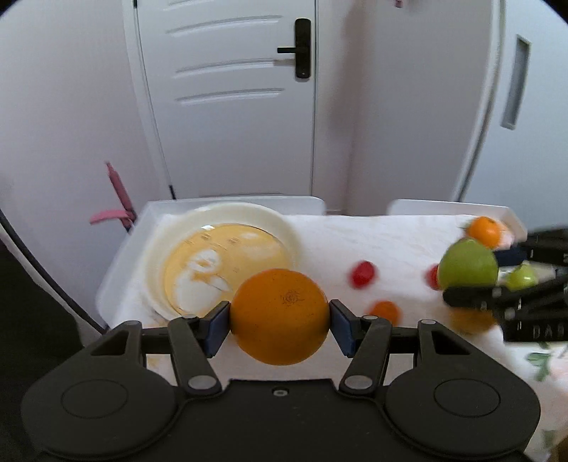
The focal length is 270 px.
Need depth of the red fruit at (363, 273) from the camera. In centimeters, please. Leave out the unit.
29.5
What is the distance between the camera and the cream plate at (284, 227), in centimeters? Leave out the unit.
34.7
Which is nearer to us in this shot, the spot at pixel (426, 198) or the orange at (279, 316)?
orange at (279, 316)
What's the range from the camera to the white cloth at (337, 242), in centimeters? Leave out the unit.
36.2
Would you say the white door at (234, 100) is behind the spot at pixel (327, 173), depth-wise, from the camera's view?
No.
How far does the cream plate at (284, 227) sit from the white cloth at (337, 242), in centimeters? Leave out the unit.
7.8
